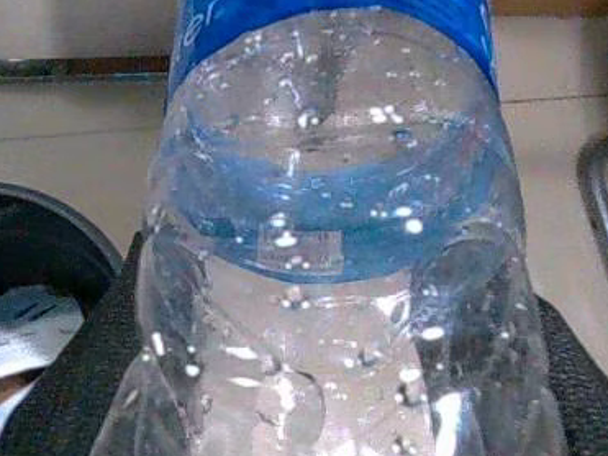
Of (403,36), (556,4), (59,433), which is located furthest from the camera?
(556,4)

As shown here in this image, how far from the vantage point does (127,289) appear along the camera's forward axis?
0.074 m

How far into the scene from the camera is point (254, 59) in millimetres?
83

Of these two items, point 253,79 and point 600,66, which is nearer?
point 253,79

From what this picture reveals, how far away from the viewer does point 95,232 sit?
0.465 m

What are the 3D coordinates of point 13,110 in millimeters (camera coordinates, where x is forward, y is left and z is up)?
(772, 348, 141)

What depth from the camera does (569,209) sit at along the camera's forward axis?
84.5cm

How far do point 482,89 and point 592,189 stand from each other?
2.699 feet

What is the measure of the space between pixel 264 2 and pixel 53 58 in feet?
2.631

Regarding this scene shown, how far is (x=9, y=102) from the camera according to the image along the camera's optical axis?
773 millimetres

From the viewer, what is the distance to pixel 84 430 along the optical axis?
0.063 m

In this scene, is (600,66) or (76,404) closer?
(76,404)

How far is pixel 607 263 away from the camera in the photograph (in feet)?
2.715

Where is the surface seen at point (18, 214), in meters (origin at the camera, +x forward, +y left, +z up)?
(0.500, 0.221, 0.011)

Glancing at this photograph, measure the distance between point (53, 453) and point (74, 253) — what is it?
1.724ft

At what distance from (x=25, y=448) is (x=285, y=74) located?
0.050m

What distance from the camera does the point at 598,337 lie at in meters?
0.798

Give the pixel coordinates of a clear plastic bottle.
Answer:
[331, 250]
